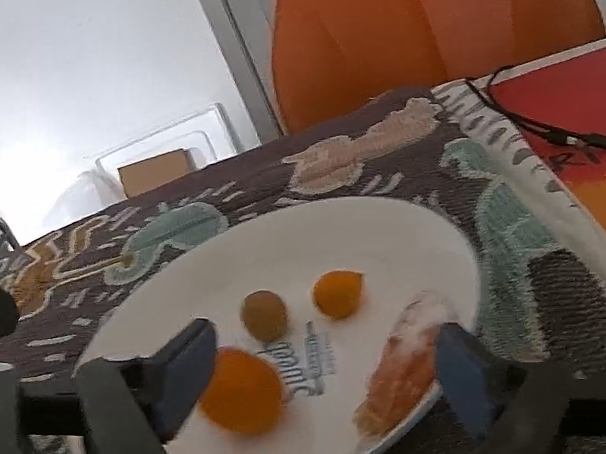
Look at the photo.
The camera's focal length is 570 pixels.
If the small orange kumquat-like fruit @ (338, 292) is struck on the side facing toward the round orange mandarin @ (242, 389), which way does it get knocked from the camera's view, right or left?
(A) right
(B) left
(A)
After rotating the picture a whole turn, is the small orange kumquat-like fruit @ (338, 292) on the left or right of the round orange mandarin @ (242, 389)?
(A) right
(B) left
(A)
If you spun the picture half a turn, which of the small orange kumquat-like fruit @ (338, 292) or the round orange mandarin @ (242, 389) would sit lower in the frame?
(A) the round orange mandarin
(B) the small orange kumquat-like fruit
(B)
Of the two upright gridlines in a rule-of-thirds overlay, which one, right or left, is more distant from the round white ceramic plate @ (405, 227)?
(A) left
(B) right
(A)
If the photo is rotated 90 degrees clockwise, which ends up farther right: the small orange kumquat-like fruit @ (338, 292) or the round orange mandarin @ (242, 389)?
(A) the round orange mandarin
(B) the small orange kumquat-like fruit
(B)
